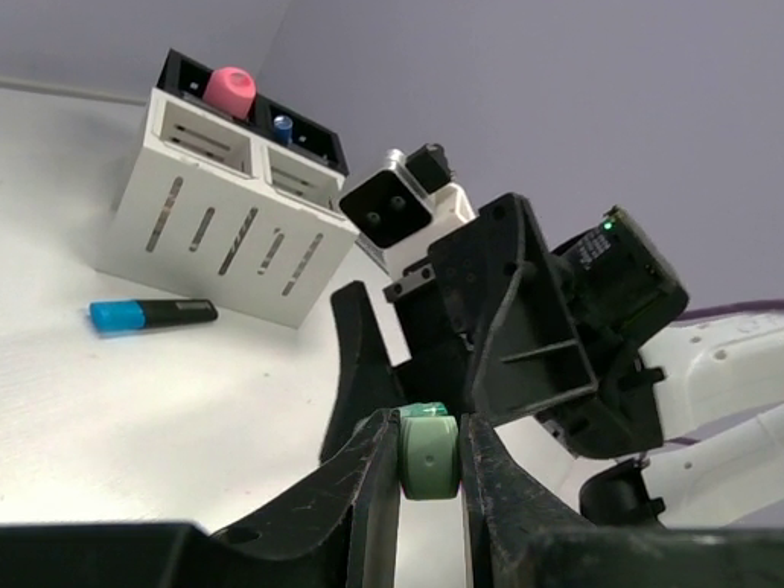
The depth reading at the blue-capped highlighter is 460 mm.
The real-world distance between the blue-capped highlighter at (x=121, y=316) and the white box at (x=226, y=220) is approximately 114 mm.
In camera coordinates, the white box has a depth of 498 mm.
